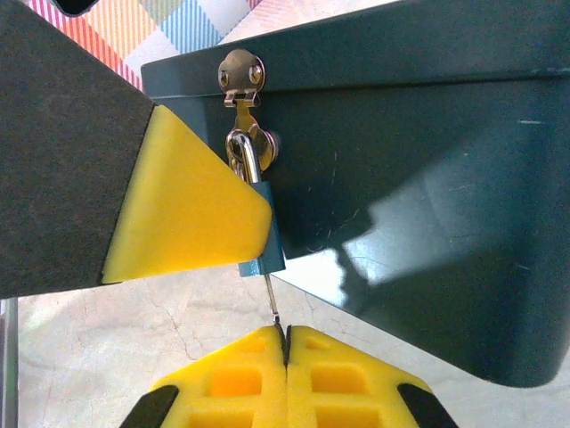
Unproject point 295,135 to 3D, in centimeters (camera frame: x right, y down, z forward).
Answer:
(0.4, -2.2, 9.6)

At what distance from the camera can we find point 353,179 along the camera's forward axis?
0.085 meters

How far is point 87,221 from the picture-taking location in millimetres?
61

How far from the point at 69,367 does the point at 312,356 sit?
0.304m

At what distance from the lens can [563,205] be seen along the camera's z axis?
5.8cm

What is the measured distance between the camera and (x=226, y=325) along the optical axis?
22.8 centimetres

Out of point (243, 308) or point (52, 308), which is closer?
point (243, 308)

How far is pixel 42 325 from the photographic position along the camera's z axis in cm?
36.0

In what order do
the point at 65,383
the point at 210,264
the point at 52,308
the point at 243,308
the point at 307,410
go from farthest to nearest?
1. the point at 52,308
2. the point at 65,383
3. the point at 243,308
4. the point at 210,264
5. the point at 307,410

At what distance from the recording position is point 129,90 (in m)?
0.064

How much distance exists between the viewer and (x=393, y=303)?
0.281 ft

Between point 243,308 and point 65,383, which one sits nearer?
point 243,308

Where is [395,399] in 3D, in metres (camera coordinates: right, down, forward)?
(0.019, 0.031, 0.059)

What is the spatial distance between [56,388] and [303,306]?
23.1 cm

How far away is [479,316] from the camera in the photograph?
0.071m

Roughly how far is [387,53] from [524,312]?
0.056 m

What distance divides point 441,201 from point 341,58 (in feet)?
0.122
